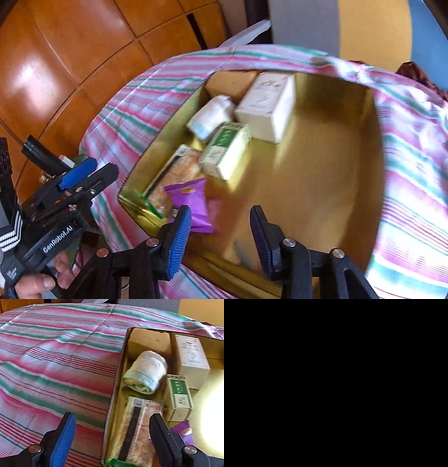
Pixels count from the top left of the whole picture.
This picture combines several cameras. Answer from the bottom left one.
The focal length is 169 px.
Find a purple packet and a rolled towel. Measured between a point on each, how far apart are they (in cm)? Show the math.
Purple packet: at (182, 428), depth ≈ 17.7 cm
Rolled towel: at (146, 371), depth ≈ 24.7 cm
Gap in the image plane ≈ 7.2 cm
Depth gap = 24.7 - 17.7 = 7.0 cm
Total distance = √(gap in the image plane² + depth gap²) = √(7.2² + 7.0²) = 10.0 cm
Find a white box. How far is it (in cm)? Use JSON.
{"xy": [191, 358], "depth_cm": 25.7}
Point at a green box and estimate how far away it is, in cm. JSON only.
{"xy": [178, 396], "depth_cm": 21.9}
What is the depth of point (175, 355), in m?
0.28
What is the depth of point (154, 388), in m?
0.24
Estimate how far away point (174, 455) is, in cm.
7.3
